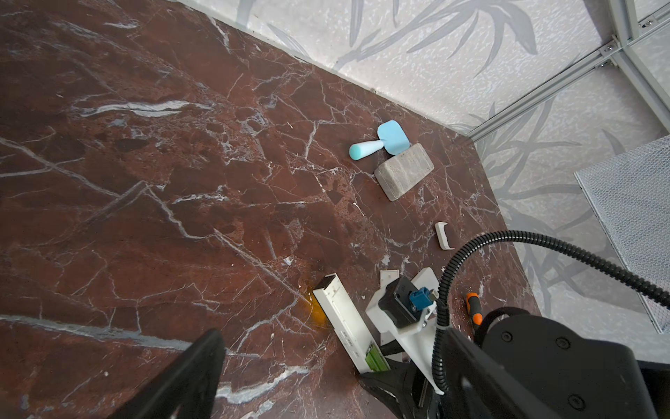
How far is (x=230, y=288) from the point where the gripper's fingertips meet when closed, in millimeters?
192

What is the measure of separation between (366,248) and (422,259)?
13.8cm

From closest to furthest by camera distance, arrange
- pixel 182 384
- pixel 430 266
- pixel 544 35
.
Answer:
pixel 182 384 < pixel 430 266 < pixel 544 35

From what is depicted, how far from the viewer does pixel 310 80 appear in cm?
44.5

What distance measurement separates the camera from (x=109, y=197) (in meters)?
0.220

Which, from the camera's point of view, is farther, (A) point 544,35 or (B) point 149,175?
(A) point 544,35

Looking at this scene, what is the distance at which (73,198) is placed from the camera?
0.676 feet

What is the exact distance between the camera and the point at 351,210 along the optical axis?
388 mm

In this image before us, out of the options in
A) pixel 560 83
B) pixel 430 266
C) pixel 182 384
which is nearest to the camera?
pixel 182 384

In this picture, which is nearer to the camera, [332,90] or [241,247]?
[241,247]

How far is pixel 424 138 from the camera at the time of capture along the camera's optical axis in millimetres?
624

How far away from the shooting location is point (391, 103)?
0.588 meters

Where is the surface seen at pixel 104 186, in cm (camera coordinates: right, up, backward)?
(-21.6, 1.9, -22.1)

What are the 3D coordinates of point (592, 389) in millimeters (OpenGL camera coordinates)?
(134, -87, -121)

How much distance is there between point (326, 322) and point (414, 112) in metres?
0.562

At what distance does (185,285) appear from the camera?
22.9 centimetres

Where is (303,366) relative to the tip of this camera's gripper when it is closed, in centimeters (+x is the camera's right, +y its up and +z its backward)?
(-3.4, -11.4, -16.9)

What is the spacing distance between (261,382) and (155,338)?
10.6cm

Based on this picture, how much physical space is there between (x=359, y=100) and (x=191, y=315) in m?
0.470

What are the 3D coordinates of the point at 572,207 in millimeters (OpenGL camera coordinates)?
(668, 2, -657)

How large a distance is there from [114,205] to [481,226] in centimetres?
73.3

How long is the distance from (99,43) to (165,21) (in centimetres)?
9.2

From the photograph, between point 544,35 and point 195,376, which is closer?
point 195,376

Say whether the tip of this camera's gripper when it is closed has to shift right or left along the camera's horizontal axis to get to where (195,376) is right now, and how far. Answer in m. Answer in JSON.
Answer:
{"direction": "left", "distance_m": 0.044}

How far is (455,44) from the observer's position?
1.767 feet

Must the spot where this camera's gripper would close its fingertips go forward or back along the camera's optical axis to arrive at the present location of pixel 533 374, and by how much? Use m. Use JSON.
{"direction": "forward", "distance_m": 0.041}

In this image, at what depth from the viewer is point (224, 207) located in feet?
0.905
